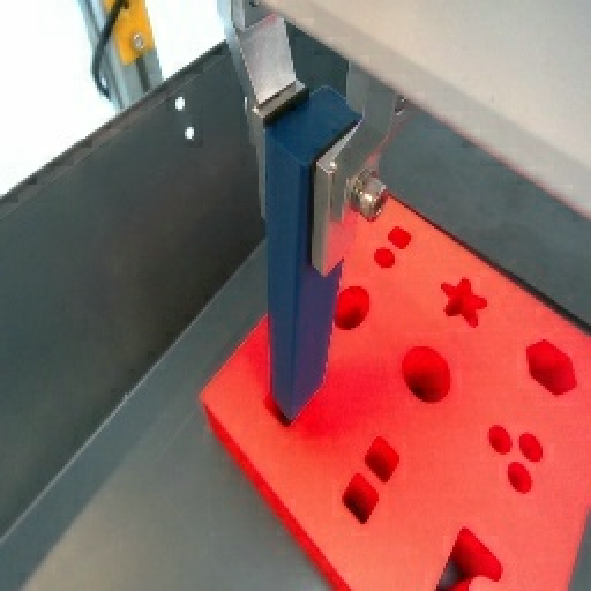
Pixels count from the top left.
What is the distance between the board located at [439, 462] and the point at [437, 280], measured point to point?
0.119m
What is the distance between the point at [432, 176] and the bar located at [301, 278], measured point to point?
0.305m
What is the distance between the point at [197, 88] and the point at [324, 557], measured point to point?
0.276m
What is the distance between the point at [165, 388] and the point at [338, 352], measured point to point?
0.155m
What's the z-distance of the point at [432, 176] from the camera?
0.398m
